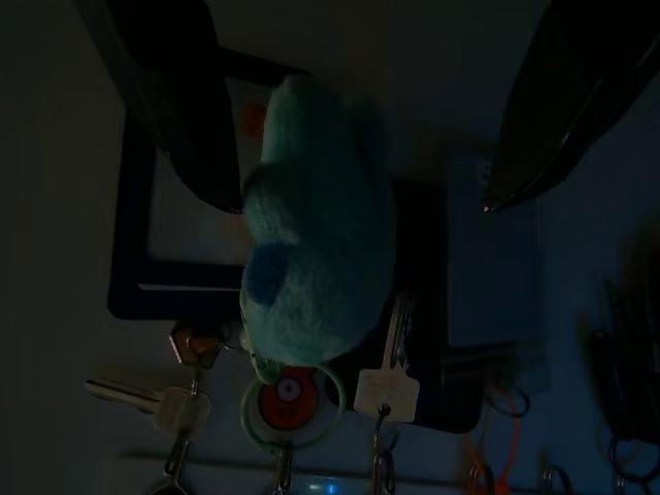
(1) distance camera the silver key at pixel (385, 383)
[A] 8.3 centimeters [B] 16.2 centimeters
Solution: [B]
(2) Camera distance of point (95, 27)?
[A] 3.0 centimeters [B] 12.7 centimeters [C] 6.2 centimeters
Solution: [C]
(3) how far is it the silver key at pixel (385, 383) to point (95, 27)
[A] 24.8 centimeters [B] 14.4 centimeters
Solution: [B]
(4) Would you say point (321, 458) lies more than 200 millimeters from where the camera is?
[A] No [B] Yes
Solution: [A]
